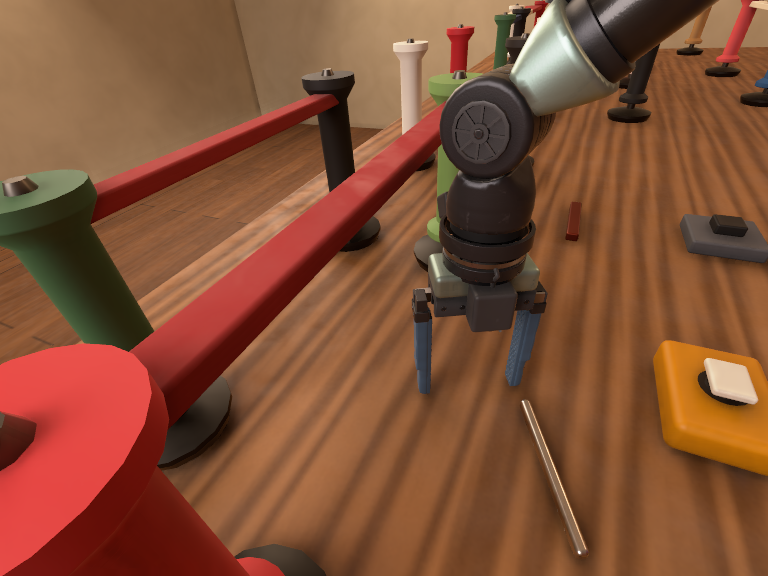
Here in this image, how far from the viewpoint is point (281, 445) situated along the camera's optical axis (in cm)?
35.4

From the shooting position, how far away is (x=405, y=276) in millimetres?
552

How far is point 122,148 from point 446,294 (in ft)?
13.19

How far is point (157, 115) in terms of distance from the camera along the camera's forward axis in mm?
3550

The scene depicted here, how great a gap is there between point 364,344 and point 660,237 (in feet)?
1.63

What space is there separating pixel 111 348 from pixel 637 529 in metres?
0.36

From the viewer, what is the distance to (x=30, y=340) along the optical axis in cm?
177.2

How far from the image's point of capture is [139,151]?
3467 millimetres

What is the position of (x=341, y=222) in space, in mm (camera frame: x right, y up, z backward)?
(-24, 36, -211)

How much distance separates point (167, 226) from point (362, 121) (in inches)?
98.03

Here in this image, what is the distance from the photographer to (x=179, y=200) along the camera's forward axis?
116.56 inches

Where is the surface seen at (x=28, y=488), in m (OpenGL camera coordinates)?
(-0.078, -0.044, -0.084)

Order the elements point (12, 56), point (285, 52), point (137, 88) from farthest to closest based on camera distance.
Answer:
point (285, 52) > point (137, 88) > point (12, 56)

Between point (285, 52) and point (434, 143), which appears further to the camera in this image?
point (285, 52)

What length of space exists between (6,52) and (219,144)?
3.53m

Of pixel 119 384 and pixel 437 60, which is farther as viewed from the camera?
pixel 437 60

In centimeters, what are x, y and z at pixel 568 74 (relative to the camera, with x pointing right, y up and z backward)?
(8.9, 10.3, -18.4)

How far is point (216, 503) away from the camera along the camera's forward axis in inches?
12.45

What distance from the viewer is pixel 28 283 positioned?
215.7cm

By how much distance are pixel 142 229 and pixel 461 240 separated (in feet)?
9.58

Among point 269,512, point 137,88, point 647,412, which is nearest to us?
point 269,512

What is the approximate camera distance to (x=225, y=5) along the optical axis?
13.007 ft
